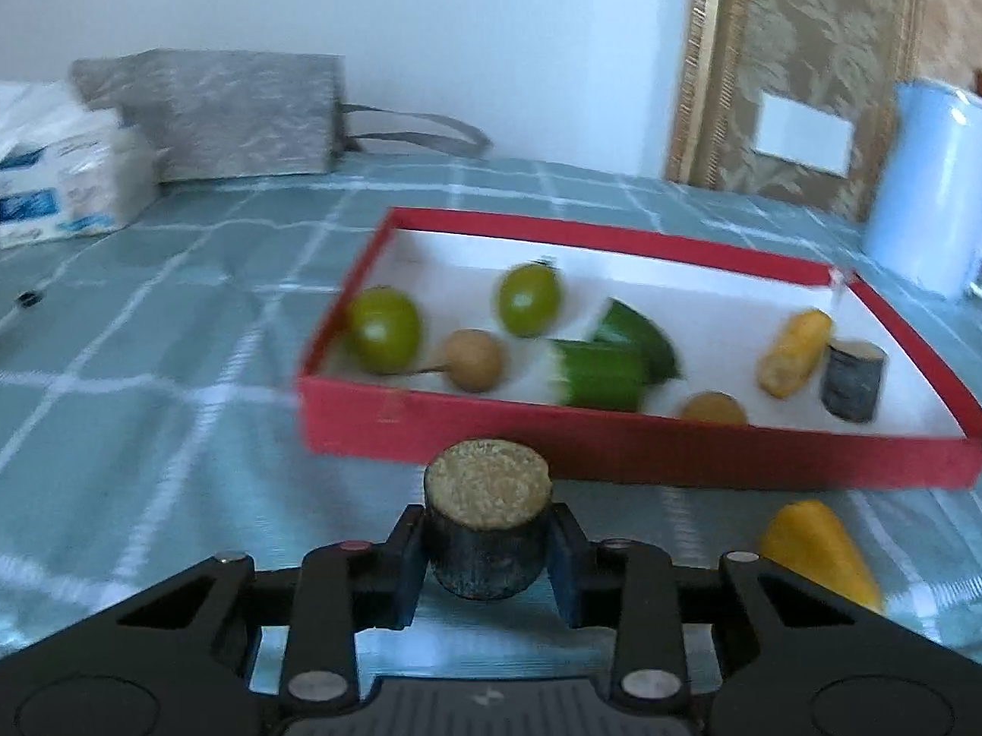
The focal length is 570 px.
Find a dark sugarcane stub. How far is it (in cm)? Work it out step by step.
Position in the image: (484, 488)
Endpoints: (487, 440), (487, 599)
Apparent span = 599 - 440 = 159 px
True span: about 4.2 cm
Depth = focal length * true span / apparent span = 570 * 4.2 / 159 = 15.1 cm
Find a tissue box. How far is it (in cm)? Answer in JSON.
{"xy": [88, 183], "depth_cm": 34.1}
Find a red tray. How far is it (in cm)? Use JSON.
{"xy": [405, 420], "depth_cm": 18.5}
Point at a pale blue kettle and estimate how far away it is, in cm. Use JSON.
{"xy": [940, 183], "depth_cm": 44.0}
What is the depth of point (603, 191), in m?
0.555
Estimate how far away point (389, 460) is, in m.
0.200
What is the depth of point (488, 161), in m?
0.609
